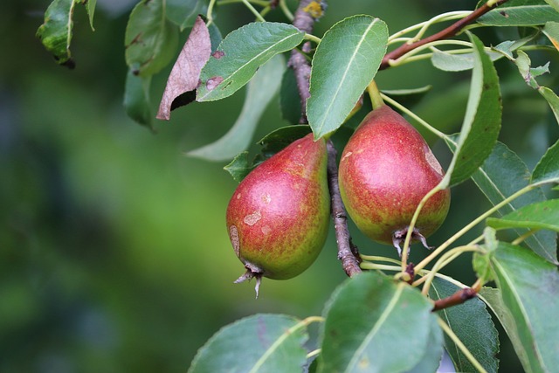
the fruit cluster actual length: 11 cm
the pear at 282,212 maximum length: 9 cm
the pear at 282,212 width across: 5 cm
